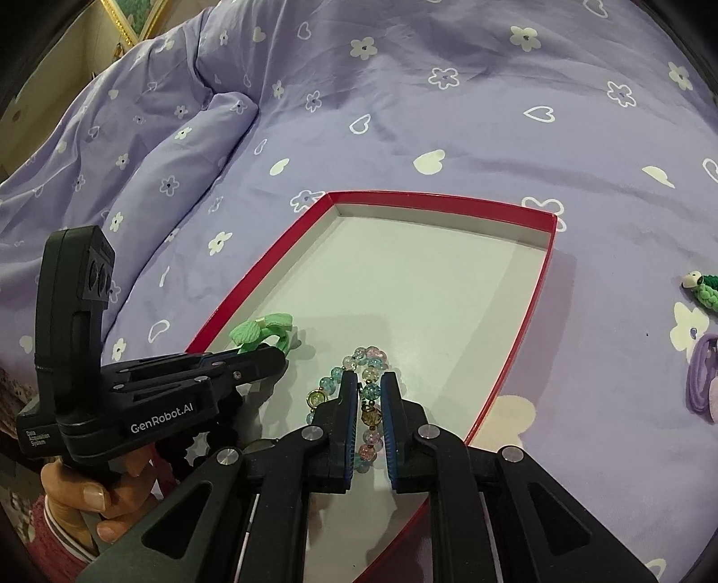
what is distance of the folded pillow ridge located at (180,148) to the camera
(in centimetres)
roughly 42.2 centimetres
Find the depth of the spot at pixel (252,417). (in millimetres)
roughly 166 millimetres
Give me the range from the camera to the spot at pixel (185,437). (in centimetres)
roughly 13.5 centimetres
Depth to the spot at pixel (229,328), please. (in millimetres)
roughly 222 millimetres
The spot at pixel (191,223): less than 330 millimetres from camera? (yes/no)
no
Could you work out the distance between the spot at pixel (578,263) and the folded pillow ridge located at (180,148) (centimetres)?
roughly 68.3 centimetres
